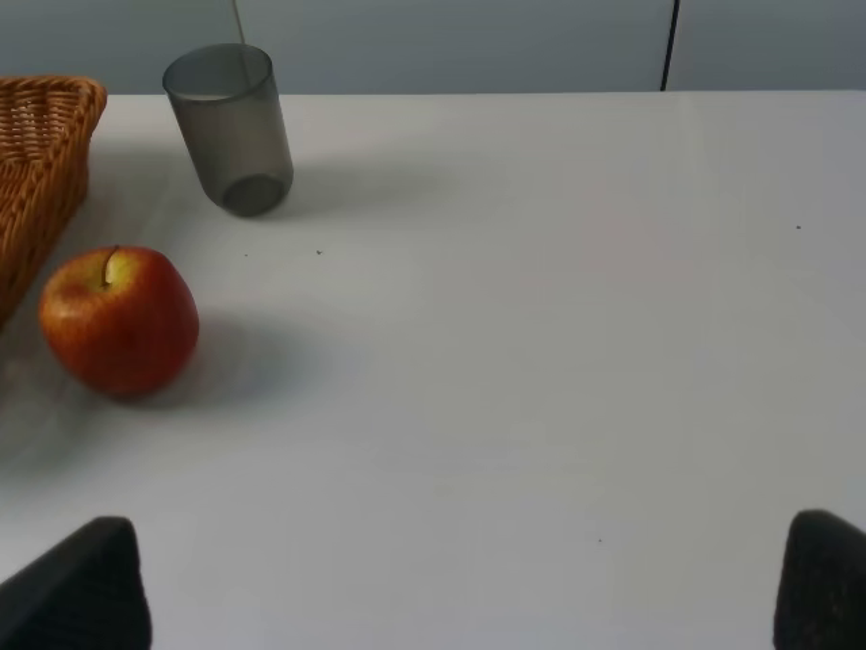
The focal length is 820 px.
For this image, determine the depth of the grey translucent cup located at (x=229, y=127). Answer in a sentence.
I'd estimate 0.52 m.

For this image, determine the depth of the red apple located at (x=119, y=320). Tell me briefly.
0.43 m or so.

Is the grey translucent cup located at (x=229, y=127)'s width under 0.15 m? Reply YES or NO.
YES.

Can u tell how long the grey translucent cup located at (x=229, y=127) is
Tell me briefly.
0.11 m or so.

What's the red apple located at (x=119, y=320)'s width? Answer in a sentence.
I'd put it at 0.08 m.

